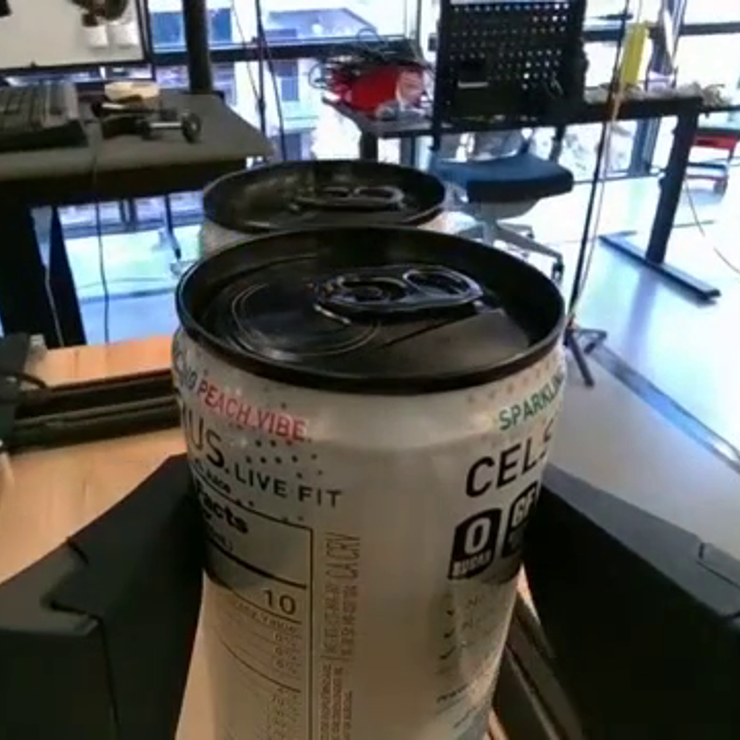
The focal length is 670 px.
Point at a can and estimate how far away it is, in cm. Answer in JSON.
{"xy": [368, 348], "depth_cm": 8.4}
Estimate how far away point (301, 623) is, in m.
0.092
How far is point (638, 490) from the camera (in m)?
1.755
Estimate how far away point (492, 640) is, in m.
0.103
